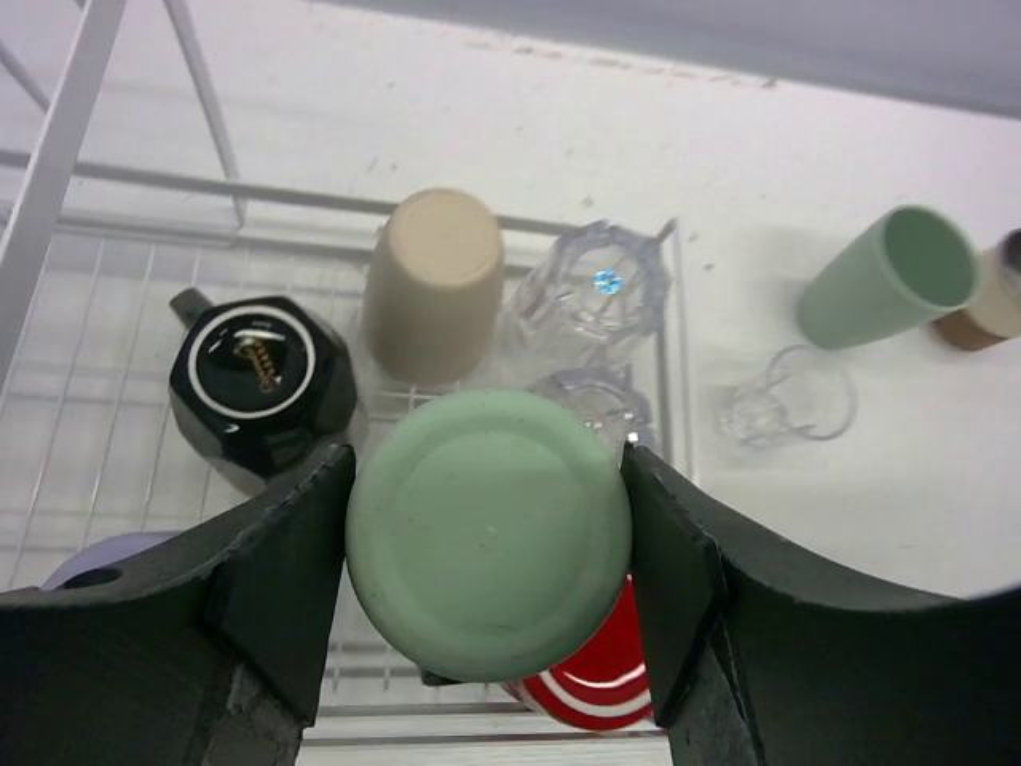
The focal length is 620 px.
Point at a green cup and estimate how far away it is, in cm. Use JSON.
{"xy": [910, 270], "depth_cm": 44.8}
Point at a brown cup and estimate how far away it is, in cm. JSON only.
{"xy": [434, 288], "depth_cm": 27.2}
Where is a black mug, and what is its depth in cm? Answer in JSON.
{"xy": [264, 386], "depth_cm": 23.5}
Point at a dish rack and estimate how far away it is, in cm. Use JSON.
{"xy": [98, 463], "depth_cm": 35.8}
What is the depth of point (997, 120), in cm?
62.1
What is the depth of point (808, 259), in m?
0.513
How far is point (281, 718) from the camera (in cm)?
10.3
